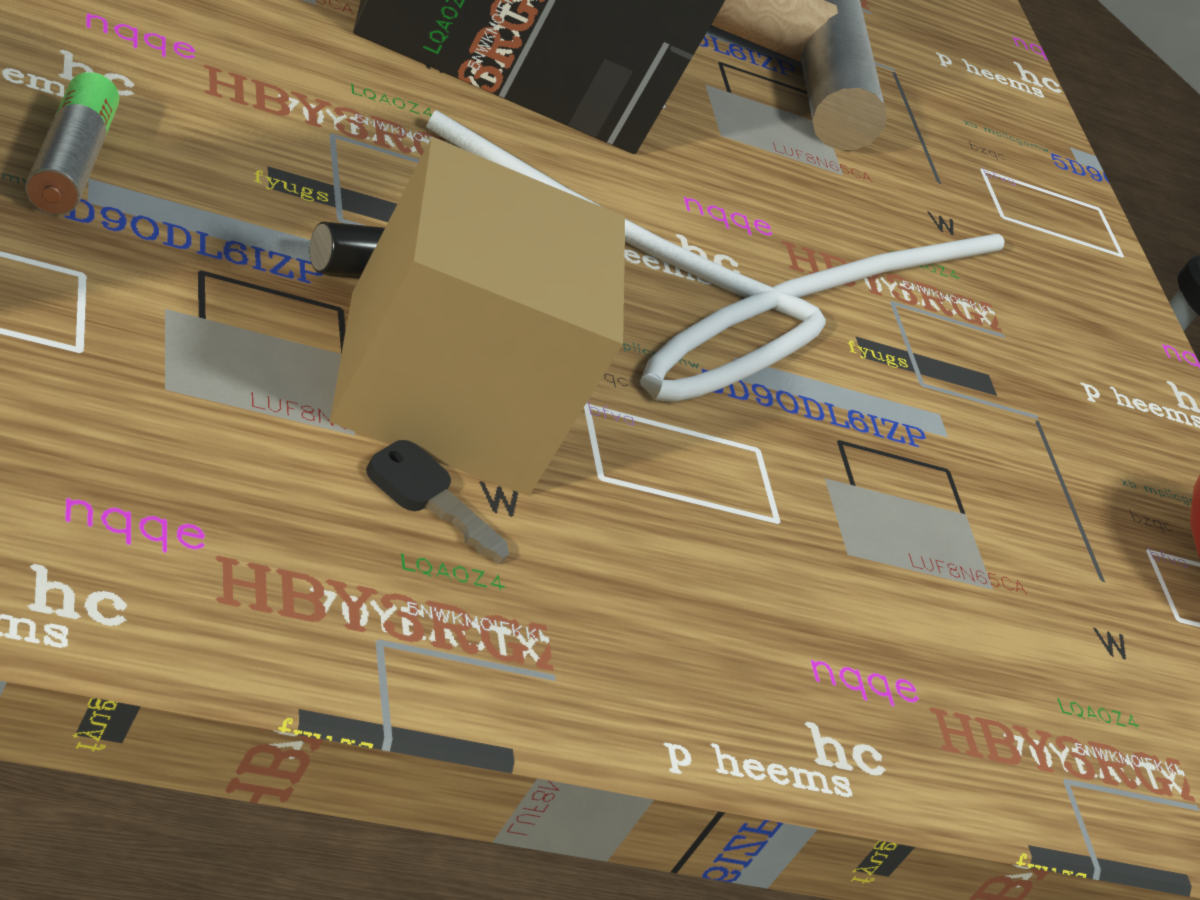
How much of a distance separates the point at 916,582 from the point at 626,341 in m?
0.11

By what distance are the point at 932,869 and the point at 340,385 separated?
19.7cm

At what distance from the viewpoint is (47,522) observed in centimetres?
49.8

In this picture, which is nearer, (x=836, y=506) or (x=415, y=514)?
(x=415, y=514)

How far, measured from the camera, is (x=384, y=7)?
700 millimetres

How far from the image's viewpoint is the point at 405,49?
0.71 meters

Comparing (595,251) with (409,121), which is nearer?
(595,251)

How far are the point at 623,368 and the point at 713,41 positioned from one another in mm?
221

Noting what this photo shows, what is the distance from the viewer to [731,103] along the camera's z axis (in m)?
0.79

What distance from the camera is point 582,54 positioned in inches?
27.88

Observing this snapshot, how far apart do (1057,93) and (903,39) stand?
0.257 feet

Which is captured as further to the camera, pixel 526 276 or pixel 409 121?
pixel 409 121

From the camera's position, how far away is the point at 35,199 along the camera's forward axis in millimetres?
571

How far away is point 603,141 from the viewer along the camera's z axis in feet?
2.40

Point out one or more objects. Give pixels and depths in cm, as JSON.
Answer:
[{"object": "key", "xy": [430, 491], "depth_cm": 55.9}, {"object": "battery", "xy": [72, 144], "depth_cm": 57.6}]

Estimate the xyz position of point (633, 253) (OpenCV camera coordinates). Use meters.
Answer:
(0.011, -0.062, 0.689)

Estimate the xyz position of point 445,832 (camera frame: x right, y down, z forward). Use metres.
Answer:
(-0.037, 0.091, 0.523)

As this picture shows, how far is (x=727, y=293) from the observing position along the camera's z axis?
2.289ft
